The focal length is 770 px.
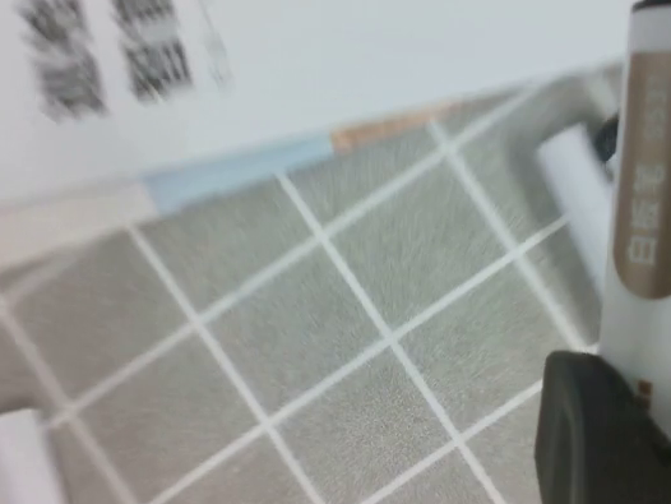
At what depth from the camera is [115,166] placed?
0.800 feet

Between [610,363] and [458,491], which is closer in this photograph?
[610,363]

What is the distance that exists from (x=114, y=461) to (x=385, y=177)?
126 millimetres

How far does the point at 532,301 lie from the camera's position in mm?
247

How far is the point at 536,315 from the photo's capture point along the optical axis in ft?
0.810

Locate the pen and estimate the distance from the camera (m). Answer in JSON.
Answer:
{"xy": [662, 192], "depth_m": 0.094}

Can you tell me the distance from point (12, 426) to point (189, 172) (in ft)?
0.324

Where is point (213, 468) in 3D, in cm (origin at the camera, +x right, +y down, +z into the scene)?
(-3.9, 7.0, 25.1)

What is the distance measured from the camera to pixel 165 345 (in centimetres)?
25.0

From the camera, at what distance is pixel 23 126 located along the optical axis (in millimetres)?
243

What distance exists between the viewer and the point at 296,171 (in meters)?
0.246

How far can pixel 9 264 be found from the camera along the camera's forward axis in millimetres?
249

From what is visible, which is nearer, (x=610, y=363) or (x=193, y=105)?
(x=610, y=363)

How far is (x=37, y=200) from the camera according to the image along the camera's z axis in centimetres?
24.5

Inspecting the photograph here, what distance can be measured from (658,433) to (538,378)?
0.172 meters

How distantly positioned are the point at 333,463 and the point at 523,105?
0.130 meters

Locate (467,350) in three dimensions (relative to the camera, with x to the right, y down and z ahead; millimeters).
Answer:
(43, 32, 248)
